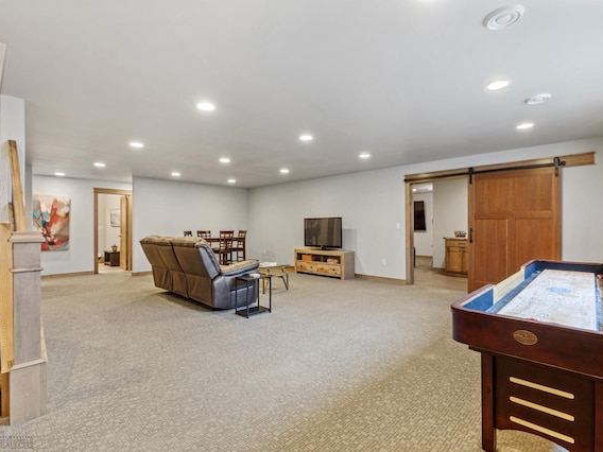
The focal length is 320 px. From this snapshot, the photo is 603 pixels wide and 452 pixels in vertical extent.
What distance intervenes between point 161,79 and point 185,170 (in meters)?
4.60

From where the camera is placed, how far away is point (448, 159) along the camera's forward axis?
19.6 feet

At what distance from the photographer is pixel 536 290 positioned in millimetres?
2273

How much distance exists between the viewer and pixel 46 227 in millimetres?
7664

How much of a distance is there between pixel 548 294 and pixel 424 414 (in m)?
1.15

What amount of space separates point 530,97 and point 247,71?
2.70 m

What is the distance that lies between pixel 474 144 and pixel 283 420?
15.4 ft

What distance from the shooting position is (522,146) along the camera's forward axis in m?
5.04

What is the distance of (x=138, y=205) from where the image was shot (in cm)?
804

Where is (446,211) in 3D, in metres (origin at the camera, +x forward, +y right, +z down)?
(8.73, 3.97, -0.39)

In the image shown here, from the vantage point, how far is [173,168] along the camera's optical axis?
6.91m

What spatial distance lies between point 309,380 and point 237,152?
3956 mm

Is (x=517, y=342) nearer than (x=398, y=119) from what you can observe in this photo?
Yes

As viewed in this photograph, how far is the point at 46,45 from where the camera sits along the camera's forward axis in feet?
7.48

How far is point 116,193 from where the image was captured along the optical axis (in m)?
8.73

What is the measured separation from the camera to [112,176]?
8042 millimetres

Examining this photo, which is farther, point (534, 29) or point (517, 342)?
point (534, 29)

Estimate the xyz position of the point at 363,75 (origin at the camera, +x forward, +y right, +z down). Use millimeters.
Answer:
(2676, 521, -1249)

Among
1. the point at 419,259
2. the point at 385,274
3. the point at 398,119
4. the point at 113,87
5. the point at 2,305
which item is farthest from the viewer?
the point at 419,259

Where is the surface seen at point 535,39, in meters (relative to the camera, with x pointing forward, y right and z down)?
(2.13, 1.58, -1.26)

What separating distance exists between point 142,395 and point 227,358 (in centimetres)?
77

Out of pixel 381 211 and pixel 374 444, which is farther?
pixel 381 211

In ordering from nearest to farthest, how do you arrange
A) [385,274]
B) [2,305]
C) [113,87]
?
[2,305] < [113,87] < [385,274]
